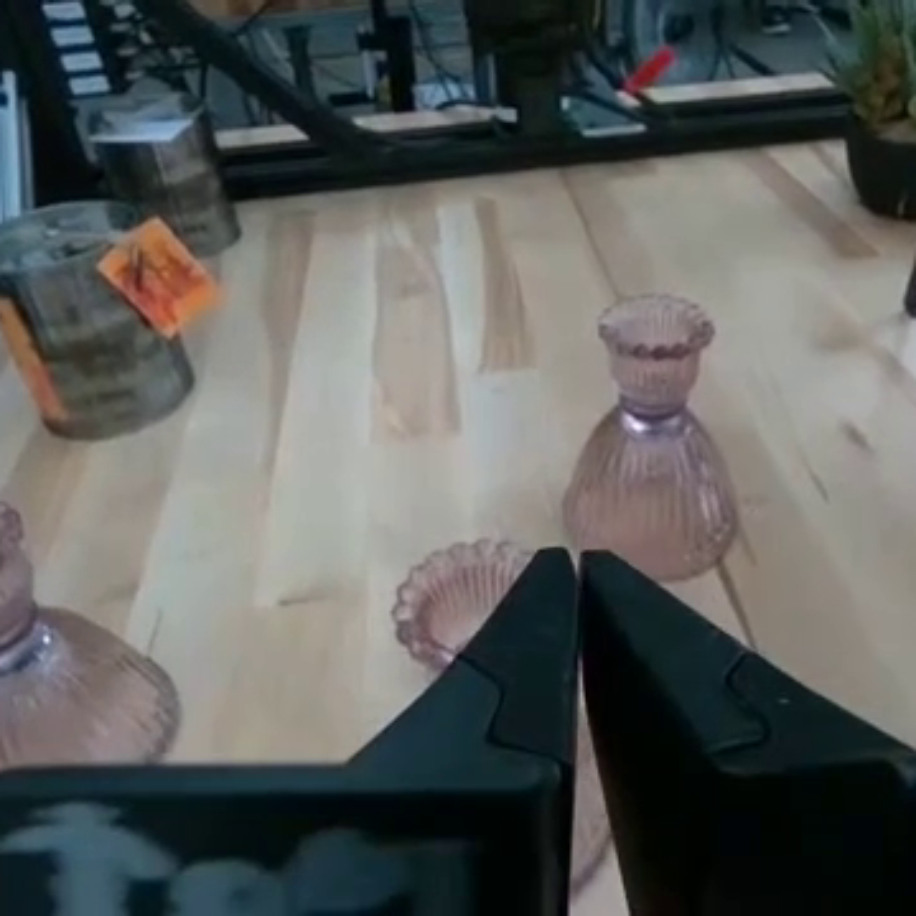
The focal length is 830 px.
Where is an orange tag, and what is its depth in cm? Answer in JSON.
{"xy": [151, 268], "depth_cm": 37.6}
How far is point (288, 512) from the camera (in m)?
0.35
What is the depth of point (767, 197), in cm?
57.8
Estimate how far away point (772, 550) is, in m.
0.32
